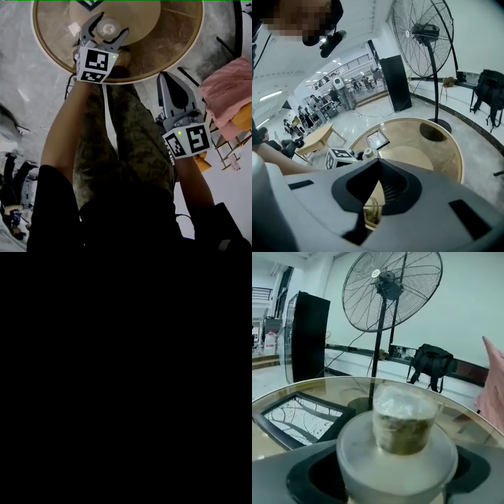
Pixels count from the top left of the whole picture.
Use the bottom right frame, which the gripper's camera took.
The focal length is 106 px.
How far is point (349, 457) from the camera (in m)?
0.064
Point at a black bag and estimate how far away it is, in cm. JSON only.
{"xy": [431, 362], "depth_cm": 109.4}
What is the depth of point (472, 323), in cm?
98.4
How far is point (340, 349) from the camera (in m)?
1.952
